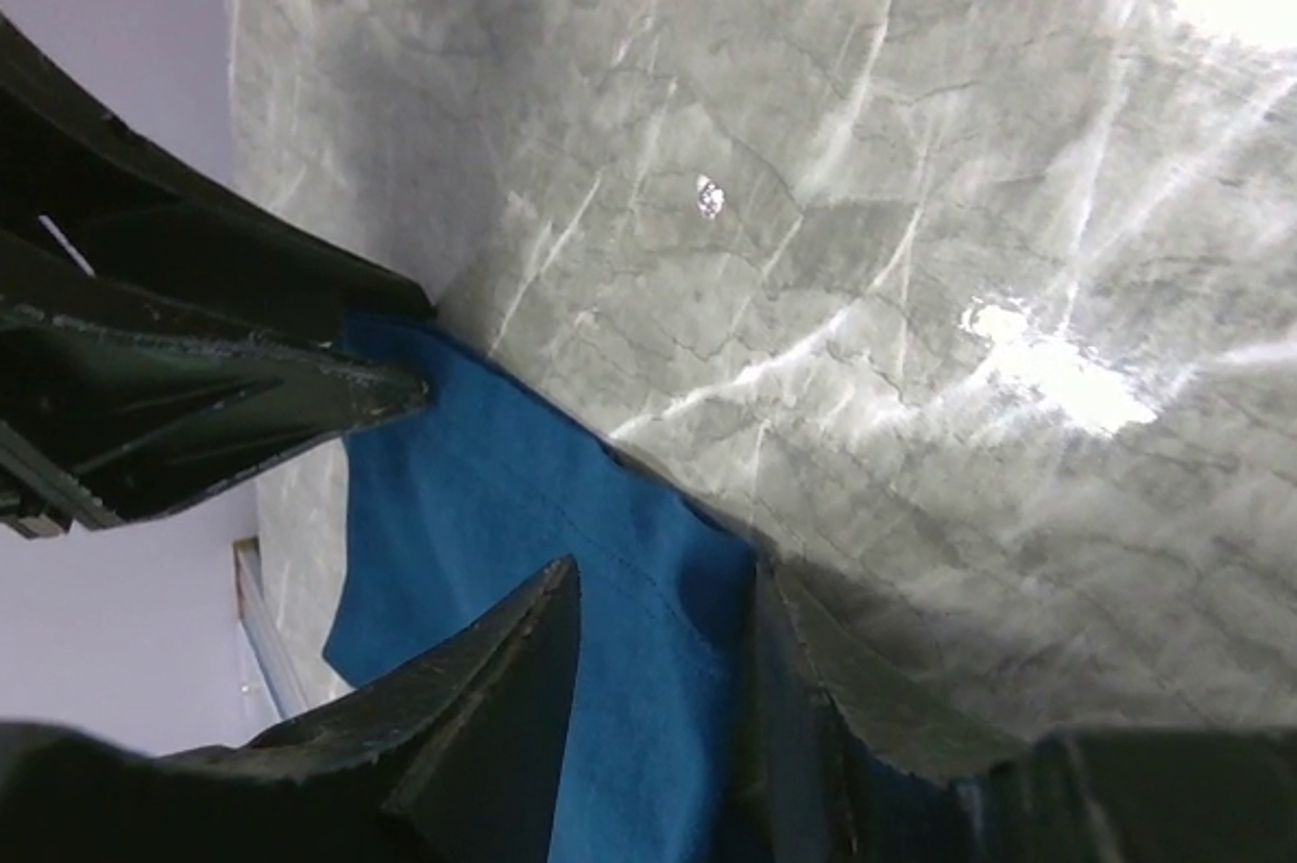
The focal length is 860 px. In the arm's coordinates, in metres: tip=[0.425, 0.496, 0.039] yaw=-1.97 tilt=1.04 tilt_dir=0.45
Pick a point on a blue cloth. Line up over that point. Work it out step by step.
Blue cloth: at (482, 489)
Going straight down, the gripper lands at: (709, 568)
Error right in the picture ≈ -0.084 m
Error up in the picture ≈ -0.004 m
Picture right, in the arm's axes = (cos(yaw), sin(yaw)) = (cos(-1.97), sin(-1.97)) = (-0.389, -0.921)
Picture up, in the arm's axes = (-sin(yaw), cos(yaw)) = (0.921, -0.389)
Move = error right * picture right + error up * picture up = -0.084 * (-0.389, -0.921) + (-0.004) * (0.921, -0.389) = (0.029, 0.079) m
Target = tip + move = (0.425, 0.496) + (0.029, 0.079) = (0.454, 0.575) m
Distance to move = sqrt(0.029^2 + 0.079^2) = 0.084 m
Already lined up (within 0.02 m)? 0.084 >= 0.02, so no
